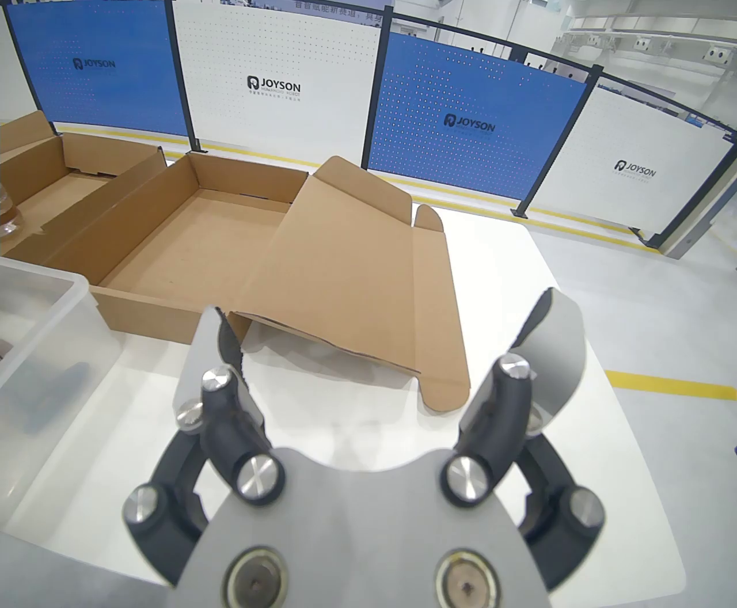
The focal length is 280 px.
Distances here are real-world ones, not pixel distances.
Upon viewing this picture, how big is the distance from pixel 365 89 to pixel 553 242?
1.889 meters

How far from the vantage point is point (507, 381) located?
7.5 centimetres

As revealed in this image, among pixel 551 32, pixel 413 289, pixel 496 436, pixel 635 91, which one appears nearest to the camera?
pixel 496 436

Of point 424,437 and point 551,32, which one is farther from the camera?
point 551,32

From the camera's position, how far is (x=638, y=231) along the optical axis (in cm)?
260.7

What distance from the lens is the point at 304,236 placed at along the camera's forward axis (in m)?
0.362

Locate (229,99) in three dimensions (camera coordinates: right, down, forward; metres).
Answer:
(-1.077, -1.520, 2.067)

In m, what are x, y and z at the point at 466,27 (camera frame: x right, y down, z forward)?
(0.825, -2.211, 2.143)

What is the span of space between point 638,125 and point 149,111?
3.859m

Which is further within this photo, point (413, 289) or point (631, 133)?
point (631, 133)

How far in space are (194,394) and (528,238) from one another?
0.636 metres

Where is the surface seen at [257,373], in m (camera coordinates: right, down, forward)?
(-0.115, 0.084, 0.287)

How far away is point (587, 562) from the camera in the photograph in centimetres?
21.5

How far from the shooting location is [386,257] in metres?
0.417

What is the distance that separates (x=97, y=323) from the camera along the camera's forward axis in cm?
23.5

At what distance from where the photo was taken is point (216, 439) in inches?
2.66

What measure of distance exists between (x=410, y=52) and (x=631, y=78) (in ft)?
6.979

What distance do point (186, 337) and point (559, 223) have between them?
298.2 cm

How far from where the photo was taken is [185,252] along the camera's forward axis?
38.5 cm

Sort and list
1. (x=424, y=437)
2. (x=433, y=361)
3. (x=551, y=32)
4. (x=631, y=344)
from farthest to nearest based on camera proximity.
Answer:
(x=551, y=32), (x=631, y=344), (x=433, y=361), (x=424, y=437)

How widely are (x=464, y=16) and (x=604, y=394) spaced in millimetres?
3037

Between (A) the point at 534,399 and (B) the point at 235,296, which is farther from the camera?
(B) the point at 235,296

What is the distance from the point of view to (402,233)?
1.587ft
